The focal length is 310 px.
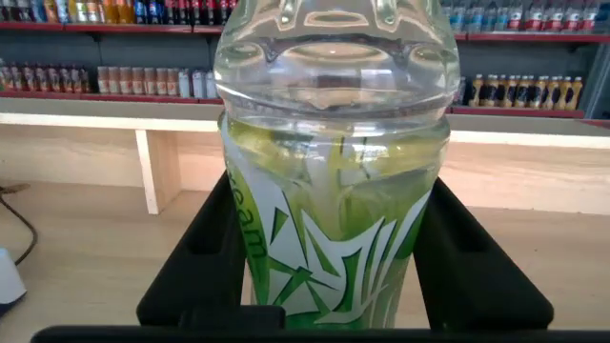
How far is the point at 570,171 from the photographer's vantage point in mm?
512

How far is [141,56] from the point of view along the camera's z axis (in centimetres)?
200.5

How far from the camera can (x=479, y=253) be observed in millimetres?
79

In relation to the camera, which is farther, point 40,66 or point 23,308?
point 40,66

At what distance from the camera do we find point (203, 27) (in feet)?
5.764

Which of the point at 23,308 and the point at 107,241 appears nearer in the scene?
the point at 23,308

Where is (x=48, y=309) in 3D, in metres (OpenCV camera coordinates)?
(-0.285, 0.151, 0.349)

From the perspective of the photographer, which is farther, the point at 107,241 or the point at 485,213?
the point at 485,213

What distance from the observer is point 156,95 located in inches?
74.29

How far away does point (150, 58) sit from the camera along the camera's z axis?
2009 mm

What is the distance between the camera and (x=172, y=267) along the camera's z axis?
7.6 cm

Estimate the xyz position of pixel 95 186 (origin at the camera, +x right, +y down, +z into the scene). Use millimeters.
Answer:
(-423, 28, 635)

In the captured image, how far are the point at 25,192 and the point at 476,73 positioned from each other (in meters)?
2.051

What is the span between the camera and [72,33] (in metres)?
1.940

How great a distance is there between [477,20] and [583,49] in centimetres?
67.2

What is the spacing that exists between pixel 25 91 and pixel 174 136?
76.67 inches

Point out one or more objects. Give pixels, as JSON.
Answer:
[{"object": "green-label bottle", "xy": [333, 191]}]

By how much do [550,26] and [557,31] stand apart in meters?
0.043
